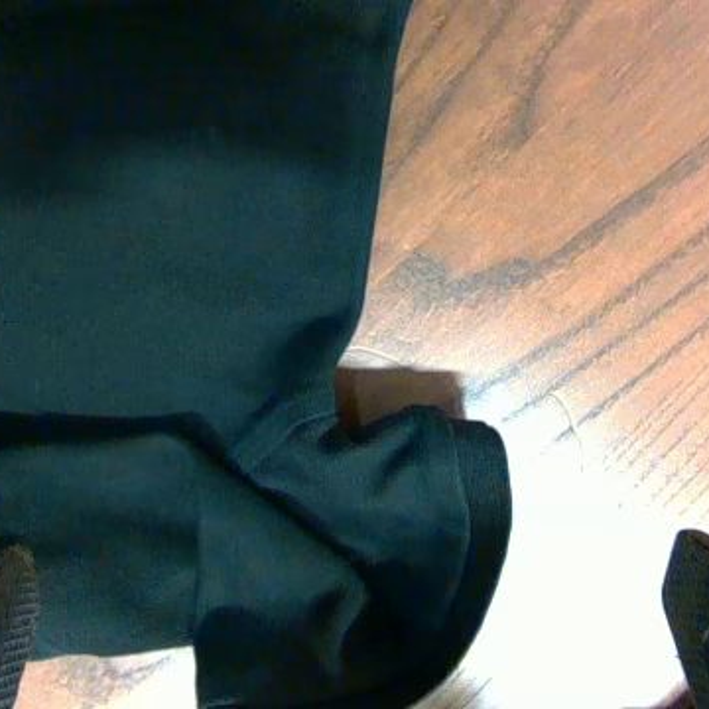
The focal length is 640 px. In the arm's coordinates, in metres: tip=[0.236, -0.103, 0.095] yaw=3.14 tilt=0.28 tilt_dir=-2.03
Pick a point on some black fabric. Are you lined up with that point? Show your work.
Black fabric: at (50, 186)
Spot straight below the gripper: (303, 406)
Offset right in the image ≈ -0.070 m
Offset up in the image ≈ 0.065 m
Image right, in the arm's axes = (cos(yaw), sin(yaw)) = (cos(3.14), sin(3.14)) = (-1.000, 0.002)
Image up, in the arm's axes = (-sin(yaw), cos(yaw)) = (-0.002, -1.000)
Move = offset right × image right + offset up × image up = -0.070 × (-1.000, 0.002) + 0.065 × (-0.002, -1.000) = (0.070, -0.065) m
New position = tip + move = (0.236, -0.103) + (0.070, -0.065) = (0.306, -0.168) m
Distance to move = √(0.070² + (-0.065)²) = 0.096 m
Lined up (within 0.02 m)? 0.096 ≥ 0.02, so no
